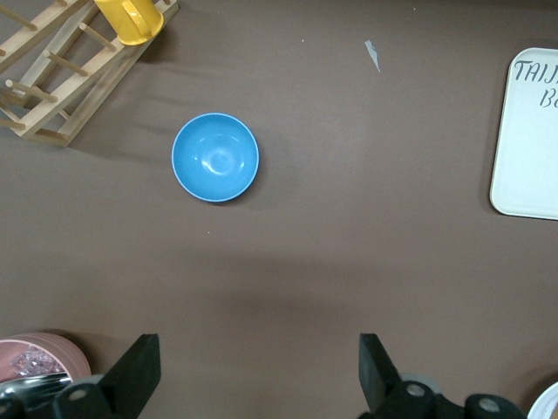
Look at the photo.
### How much lateral travel brings the tool tip in line with the blue bowl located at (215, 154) in centimetres?
Approximately 9.9 centimetres to the left.

### What's the depth to the blue bowl in centimetres?
That's 55.5 centimetres.

### How much up or down, in end-effector terms, separates the jaws' aim from the blue bowl in centimetres?
Around 12.3 centimetres up, I think.

